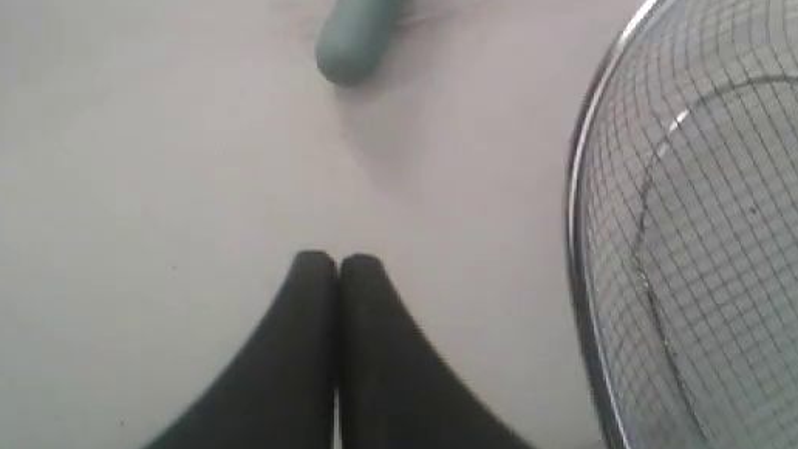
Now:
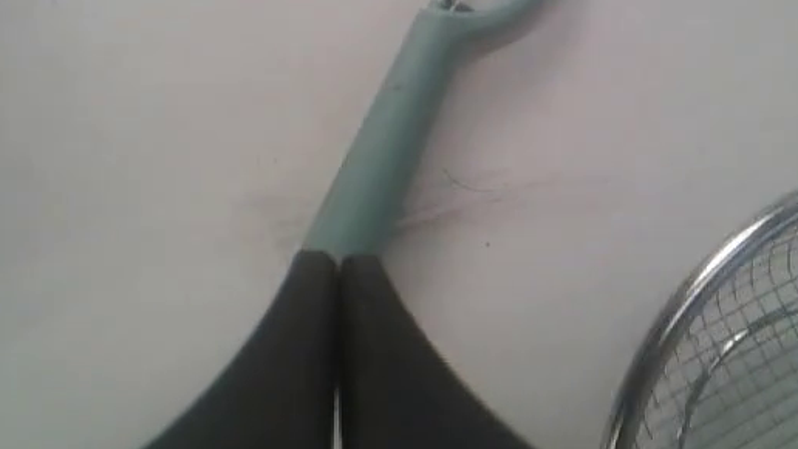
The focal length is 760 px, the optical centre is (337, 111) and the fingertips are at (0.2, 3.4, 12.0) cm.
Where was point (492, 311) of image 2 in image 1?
[483, 97]
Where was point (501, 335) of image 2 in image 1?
[490, 116]
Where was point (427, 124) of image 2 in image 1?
out of view
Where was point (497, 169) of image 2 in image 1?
out of view
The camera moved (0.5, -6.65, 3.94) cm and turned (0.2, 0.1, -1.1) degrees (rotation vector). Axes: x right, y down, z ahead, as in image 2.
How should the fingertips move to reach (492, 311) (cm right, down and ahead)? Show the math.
Match in image 1: (483, 97)
Lens distortion: small
Corrected for the turn = (483, 97) rotated by (-0.2, -0.1, 1.1) degrees = (482, 102)
Parallax in y = 102 − 311 = -209 px
Pixels from centre = 102 − 111 = -9 px
Depth = (focal length × move down − pixels from centre × move ahead) / parallax = (760 × (-6.65) − (-9) × 3.94) / (-209) = (-5054 − (-35.46)) / (-209) = -5018.54 / (-209) = 24.0 cm
Right of the camera = (x − centre x) × depth / focal length = (492 − 337) × 24.0 / 760 = 4.9 cm
Down from the camera = (y − centre y) × depth / focal length = (311 − 111) × 24.0 / 760 = 6.3 cm
Offset = (right, down, depth) − fingertips = (4.9, 6.3, 24.0) − (0.2, 3.4, 12.0) = (4.7, 2.9, 12.0) cm
Between the fingers? no
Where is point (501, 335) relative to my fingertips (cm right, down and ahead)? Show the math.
Match in image 1: (490, 116)
Lens distortion: small
Corrected for the turn = (490, 116) rotated by (-0.2, -0.1, 1.1) degrees = (488, 122)
Parallax in y = 122 − 335 = -213 px
Pixels from centre = 122 − 111 = 11 px
Depth = (focal length × move down − pixels from centre × move ahead) / parallax = (760 × (-6.65) − 11 × 3.94) / (-213) = (-5054 − 43.34) / (-213) = -5097.34 / (-213) = 23.9 cm
Right of the camera = (x − centre x) × depth / focal length = (501 − 337) × 23.9 / 760 = 5.2 cm
Down from the camera = (y − centre y) × depth / focal length = (335 − 111) × 23.9 / 760 = 7.0 cm
Offset = (right, down, depth) − fingertips = (5.2, 7.0, 23.9) − (0.2, 3.4, 12.0) = (5.0, 3.6, 11.9) cm
Between the fingers? no
